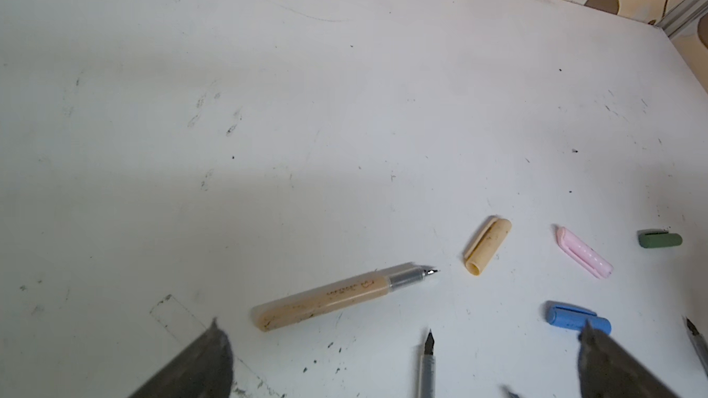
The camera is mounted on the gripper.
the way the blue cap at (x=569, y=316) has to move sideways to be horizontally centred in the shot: left.
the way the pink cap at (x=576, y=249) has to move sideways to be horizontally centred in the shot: left.
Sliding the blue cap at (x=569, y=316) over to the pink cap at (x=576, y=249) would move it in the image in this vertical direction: up.
